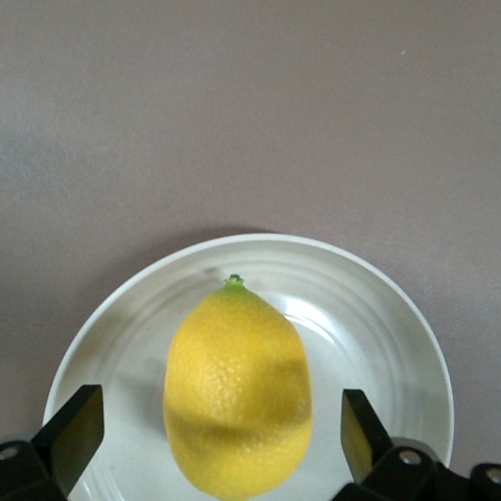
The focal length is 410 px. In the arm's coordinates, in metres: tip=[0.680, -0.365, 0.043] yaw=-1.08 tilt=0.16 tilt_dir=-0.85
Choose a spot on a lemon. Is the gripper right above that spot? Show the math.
Lemon: pixel (237, 381)
Going straight down, the gripper lands at: (223, 407)
Error right in the picture ≈ 0.004 m
Error up in the picture ≈ 0.016 m
Picture right, in the arm's axes = (cos(yaw), sin(yaw)) = (cos(-1.08), sin(-1.08)) = (0.471, -0.882)
Picture up, in the arm's axes = (-sin(yaw), cos(yaw)) = (0.882, 0.471)
Move = error right · picture right + error up · picture up = 0.004 · (0.471, -0.882) + 0.016 · (0.882, 0.471) = (0.016, 0.004) m
Target = tip + move = (0.680, -0.365) + (0.016, 0.004) = (0.696, -0.361) m
Distance to move = √(0.016² + 0.004²) = 0.016 m
Lined up (within 0.02 m)? 0.016 < 0.02, so yes
